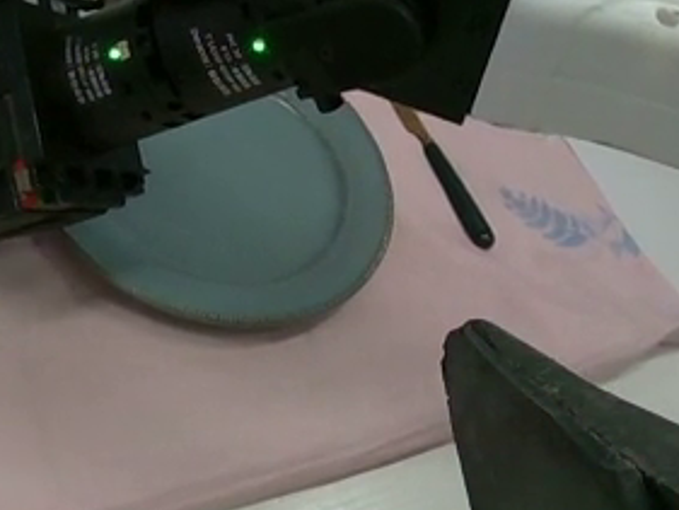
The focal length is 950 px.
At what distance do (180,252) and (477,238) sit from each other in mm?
199

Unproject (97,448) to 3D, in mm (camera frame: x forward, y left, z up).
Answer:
(422, 110, -88)

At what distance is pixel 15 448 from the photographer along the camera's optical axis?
405mm

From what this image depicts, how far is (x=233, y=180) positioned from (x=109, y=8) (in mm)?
180

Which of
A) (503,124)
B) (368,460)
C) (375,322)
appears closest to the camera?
(503,124)

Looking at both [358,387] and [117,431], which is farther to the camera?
[358,387]

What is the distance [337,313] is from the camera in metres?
0.523

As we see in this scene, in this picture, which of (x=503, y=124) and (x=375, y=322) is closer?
(x=503, y=124)

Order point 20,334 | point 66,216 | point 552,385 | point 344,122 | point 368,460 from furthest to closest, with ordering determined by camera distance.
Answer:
point 344,122, point 368,460, point 20,334, point 66,216, point 552,385

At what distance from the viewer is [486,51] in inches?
12.17

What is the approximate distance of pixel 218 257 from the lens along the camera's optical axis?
1.644 feet

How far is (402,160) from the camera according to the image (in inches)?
24.17

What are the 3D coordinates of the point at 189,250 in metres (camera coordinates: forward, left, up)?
(0.496, 0.080, 0.003)

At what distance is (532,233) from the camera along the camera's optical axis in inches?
24.67

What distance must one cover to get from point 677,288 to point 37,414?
0.440m

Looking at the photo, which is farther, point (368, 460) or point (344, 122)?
point (344, 122)

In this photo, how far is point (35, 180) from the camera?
363mm

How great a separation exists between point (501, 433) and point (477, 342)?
17mm

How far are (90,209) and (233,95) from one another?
9.3 centimetres

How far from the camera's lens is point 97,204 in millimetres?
399

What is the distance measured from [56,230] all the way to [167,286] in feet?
0.212

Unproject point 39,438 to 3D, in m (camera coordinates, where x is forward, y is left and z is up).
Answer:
(0.413, 0.134, -0.082)

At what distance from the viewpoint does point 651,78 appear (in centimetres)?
30.4
